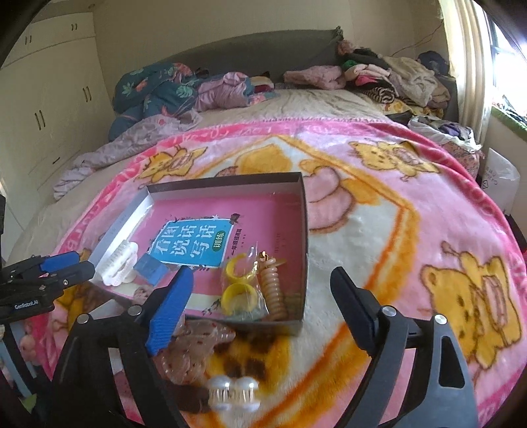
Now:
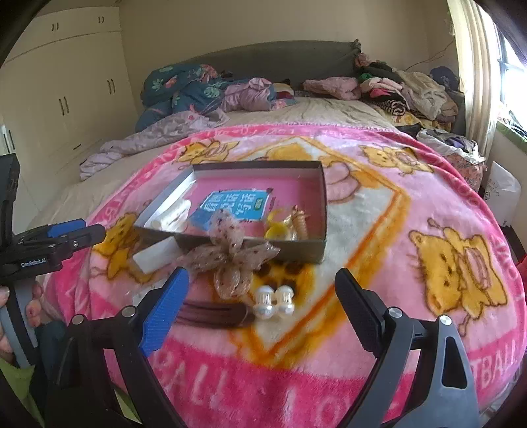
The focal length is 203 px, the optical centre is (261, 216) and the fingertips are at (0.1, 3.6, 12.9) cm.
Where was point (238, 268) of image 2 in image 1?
[186, 351]
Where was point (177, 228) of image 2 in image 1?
[124, 278]
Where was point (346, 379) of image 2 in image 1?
out of view
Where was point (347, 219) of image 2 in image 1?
[338, 259]
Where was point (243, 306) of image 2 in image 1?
[198, 396]
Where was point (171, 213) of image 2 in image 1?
[115, 260]
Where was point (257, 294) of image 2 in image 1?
[210, 388]
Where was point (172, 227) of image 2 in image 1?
[118, 278]
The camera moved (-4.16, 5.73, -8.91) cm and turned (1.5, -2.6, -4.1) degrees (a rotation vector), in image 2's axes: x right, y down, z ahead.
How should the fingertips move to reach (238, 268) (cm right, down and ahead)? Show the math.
Match in image 1: (186, 351)
Lens distortion: too large to triangulate
Depth by eye ≈ 22.9 cm
Right of the camera ≈ -2.6 cm
Down from the camera ≈ 6.1 cm
From the fingertips = (right, down, depth) - fingertips = (-2.6, 6.1, 22.9) - (0.1, 3.6, 12.9) = (-2.7, 2.5, 10.0) cm
Would the fingertips close on that exact spot? no
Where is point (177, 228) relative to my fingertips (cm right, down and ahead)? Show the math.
Match in image 1: (124, 278)
Lens distortion: too large to triangulate
Depth by eye ≈ 31.4 cm
Right of the camera ≈ -13.9 cm
Down from the camera ≈ 2.0 cm
From the fingertips = (right, down, depth) - fingertips = (-13.9, 2.0, 31.4) - (0.1, 3.6, 12.9) = (-14.0, -1.6, 18.5) cm
Would the fingertips close on that exact spot? no
